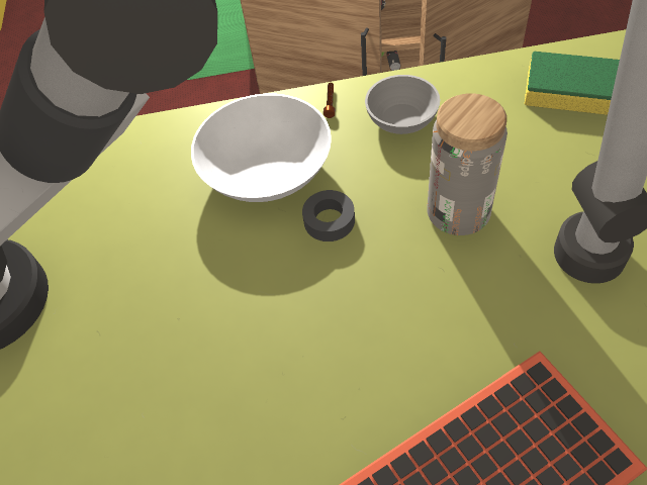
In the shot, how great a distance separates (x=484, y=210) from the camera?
2.255 ft

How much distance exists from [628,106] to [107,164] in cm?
59.3

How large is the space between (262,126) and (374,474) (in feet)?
1.44

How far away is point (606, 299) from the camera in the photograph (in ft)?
2.17

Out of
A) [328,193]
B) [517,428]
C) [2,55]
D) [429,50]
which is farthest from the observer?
[2,55]

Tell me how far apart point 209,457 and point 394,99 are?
48.1 cm

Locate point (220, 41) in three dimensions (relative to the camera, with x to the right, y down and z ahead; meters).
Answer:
(-0.341, -0.667, 2.209)

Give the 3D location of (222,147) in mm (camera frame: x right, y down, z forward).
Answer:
(-121, -115, 800)

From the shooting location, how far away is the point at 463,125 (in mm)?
609

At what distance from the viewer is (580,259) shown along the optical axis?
651 millimetres

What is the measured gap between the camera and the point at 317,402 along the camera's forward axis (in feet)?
2.05

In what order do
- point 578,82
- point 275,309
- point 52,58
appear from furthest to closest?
point 578,82, point 275,309, point 52,58

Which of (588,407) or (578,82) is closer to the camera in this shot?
(588,407)

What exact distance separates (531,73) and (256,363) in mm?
482

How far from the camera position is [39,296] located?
697 millimetres

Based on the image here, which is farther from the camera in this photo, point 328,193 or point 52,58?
point 328,193

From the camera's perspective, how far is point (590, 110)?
2.626 feet

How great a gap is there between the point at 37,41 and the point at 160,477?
17.38 inches

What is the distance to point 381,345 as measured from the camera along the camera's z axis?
2.143ft

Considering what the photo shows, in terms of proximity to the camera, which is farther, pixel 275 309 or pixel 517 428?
pixel 275 309

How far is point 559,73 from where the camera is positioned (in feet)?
2.64

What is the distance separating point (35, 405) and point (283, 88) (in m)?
1.26

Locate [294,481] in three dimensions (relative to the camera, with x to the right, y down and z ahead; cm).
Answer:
(-2.5, 21.0, 58.5)
